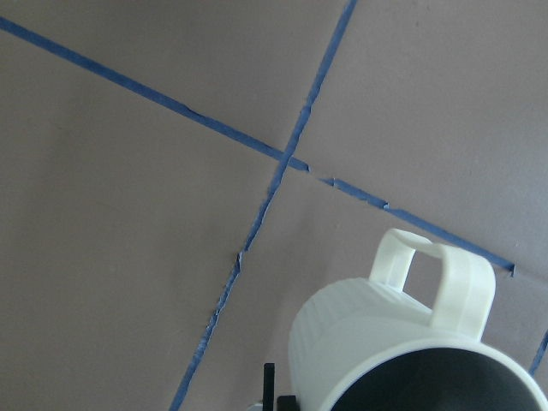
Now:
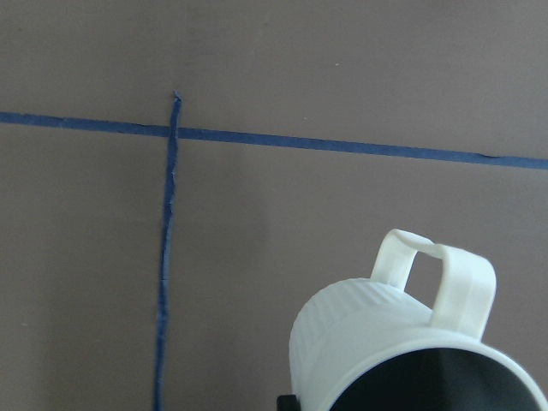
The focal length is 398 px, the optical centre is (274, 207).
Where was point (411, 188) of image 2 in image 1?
[105, 113]
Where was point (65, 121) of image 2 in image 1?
out of view
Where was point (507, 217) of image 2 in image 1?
[190, 175]
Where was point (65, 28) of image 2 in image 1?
out of view
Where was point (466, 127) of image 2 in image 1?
[184, 77]
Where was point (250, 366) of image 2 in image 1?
out of view
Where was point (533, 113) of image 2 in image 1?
[256, 90]
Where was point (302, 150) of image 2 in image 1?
[4, 34]
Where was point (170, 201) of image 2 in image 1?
out of view
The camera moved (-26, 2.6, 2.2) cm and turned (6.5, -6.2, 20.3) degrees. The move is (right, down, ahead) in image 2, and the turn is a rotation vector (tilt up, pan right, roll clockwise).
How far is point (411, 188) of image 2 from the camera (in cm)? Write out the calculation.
In image 1: (105, 113)
Lens distortion: small
Without the rotation = (105, 113) rotated by (-6.5, 6.2, -20.3) degrees = (142, 215)
Disparity in x = 142 − 411 = -269 px
Pixels from centre = 142 − 274 = -132 px
Depth = (focal length × move right − pixels from centre × move ahead) ÷ disparity = (398 × (-26) − (-132) × 2.2) ÷ (-269) = (-10348 − (-290.4)) ÷ (-269) = -10057.6 ÷ (-269) = 37.4 cm
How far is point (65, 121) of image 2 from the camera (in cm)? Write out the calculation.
In image 1: out of view, so can't triangulate
Depth by eye ≈ 35.5 cm
